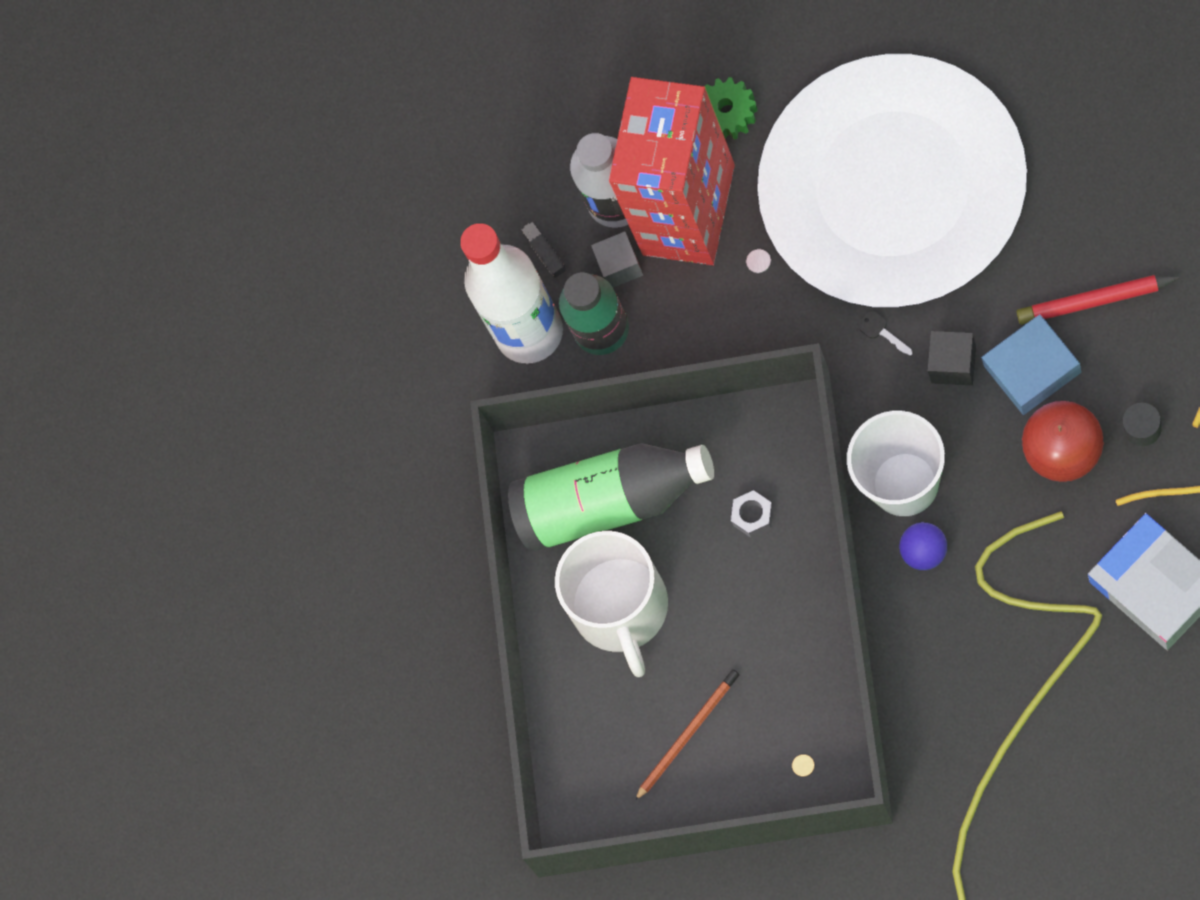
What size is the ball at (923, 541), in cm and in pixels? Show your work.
Real span ≈ 3.8 cm
Endpoints: (923, 523), (923, 569)
Span in the image = 569 - 523 = 46 px
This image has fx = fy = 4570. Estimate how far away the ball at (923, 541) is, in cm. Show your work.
Depth = focal length · real span / span in the image = 4570 · 3.8 / 46 = 377.5 cm
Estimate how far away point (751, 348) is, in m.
3.925
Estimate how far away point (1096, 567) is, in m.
3.788
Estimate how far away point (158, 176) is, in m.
4.064
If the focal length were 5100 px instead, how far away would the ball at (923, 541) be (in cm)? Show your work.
Depth = focal length · real span / span in the image = 5100 · 3.8 / 46 = 421.3 cm
